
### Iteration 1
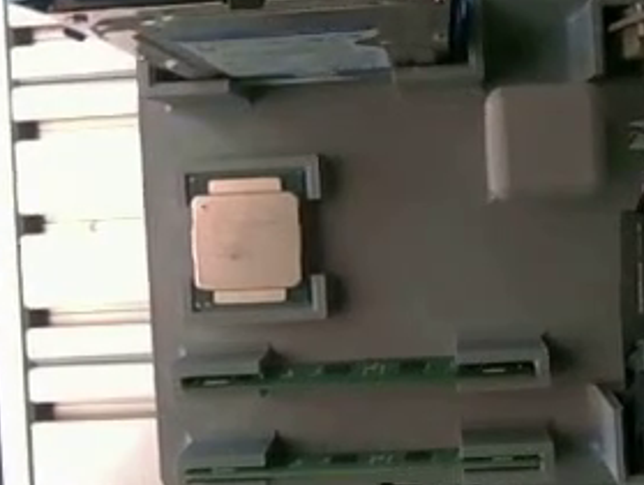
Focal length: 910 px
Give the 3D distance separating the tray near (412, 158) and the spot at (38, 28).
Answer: Around 17.1 centimeters

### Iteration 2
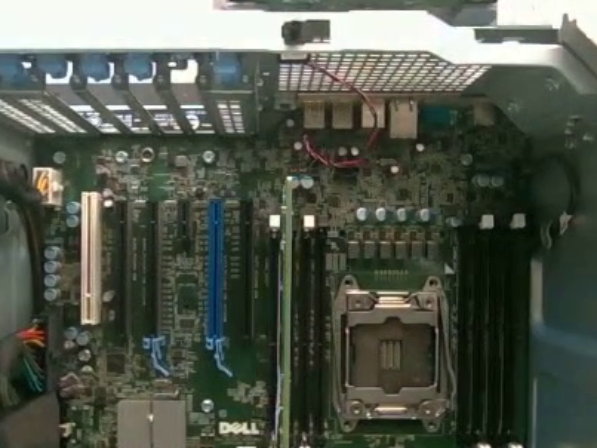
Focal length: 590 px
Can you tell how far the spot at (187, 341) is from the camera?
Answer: Around 38.1 centimeters
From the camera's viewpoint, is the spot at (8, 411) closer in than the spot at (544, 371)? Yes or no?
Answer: Yes
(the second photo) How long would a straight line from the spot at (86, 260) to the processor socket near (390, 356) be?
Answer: Around 20.8 centimeters

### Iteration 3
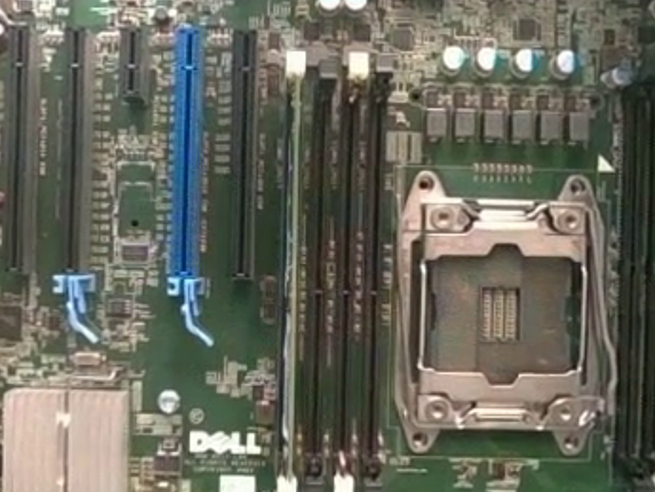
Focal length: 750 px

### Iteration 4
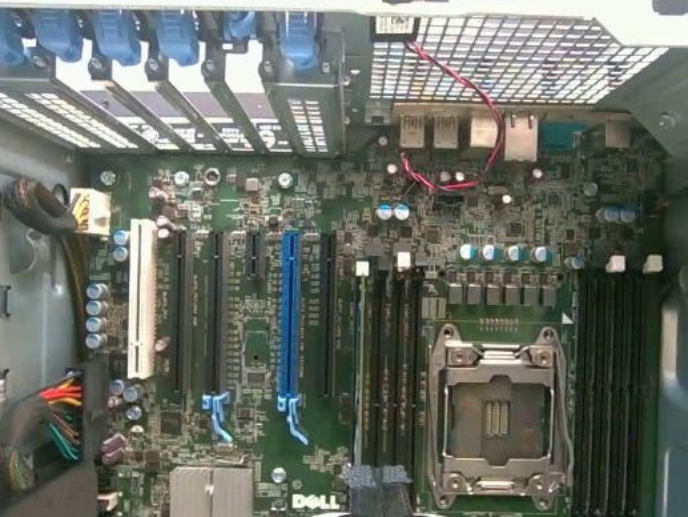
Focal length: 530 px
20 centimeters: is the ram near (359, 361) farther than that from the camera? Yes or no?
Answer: Yes
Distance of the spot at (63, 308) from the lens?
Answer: Around 28.6 centimeters
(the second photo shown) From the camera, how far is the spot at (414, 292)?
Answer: Around 39.0 centimeters

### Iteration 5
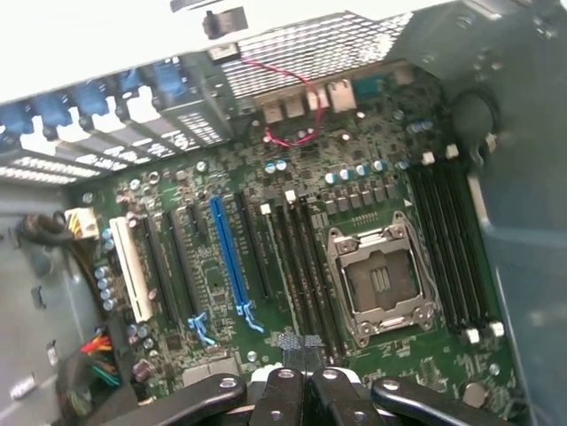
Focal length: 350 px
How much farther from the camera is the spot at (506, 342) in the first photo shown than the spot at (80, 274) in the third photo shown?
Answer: 8.8 centimeters
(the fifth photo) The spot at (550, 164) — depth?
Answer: Around 20.6 centimeters
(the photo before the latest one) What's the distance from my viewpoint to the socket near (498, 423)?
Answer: Around 28.8 centimeters
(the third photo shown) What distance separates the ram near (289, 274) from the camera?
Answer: Around 27.4 centimeters
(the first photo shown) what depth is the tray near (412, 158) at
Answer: Around 36.5 centimeters
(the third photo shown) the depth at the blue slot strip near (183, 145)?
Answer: Around 26.9 centimeters
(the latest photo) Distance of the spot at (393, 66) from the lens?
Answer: Around 27.0 centimeters
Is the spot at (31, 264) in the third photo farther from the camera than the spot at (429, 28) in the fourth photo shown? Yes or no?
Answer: Yes
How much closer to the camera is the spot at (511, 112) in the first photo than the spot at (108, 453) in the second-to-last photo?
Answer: 5.8 centimeters
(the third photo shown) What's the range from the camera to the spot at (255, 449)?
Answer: Around 27.7 centimeters
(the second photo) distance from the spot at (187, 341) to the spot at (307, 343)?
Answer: Around 8.0 centimeters
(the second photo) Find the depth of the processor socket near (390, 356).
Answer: Around 38.6 centimeters
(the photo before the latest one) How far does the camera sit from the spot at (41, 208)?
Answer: Around 24.4 centimeters
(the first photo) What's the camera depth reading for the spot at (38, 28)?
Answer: Around 39.4 centimeters
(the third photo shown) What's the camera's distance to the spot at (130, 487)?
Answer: Around 27.3 centimeters
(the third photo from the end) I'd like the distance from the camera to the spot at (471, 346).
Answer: Around 28.0 centimeters
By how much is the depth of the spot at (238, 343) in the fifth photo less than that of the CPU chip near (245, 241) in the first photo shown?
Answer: 6.5 centimeters
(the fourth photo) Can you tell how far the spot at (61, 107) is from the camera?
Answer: Around 22.3 centimeters
